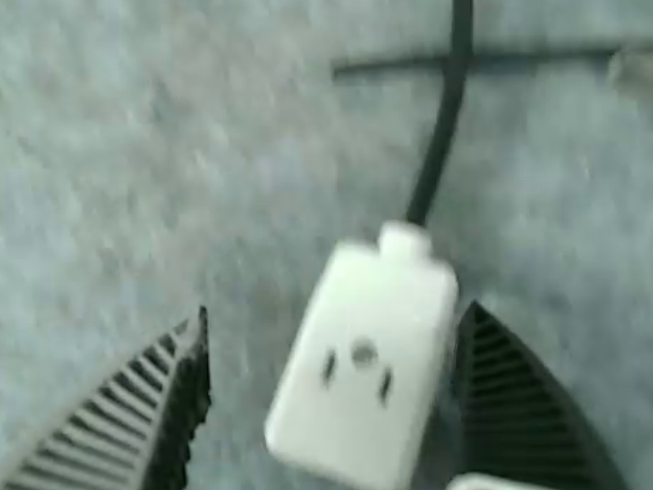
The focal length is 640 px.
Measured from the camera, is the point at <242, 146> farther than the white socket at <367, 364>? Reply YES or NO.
YES.
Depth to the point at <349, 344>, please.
13.3 cm from the camera.
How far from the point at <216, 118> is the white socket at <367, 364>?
I get 8.4 cm.
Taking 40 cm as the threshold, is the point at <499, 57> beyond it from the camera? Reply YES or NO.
NO.
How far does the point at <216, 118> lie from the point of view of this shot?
17.7 cm from the camera.
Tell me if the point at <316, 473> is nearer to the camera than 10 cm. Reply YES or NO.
NO.
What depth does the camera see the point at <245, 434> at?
Around 15.3 cm.
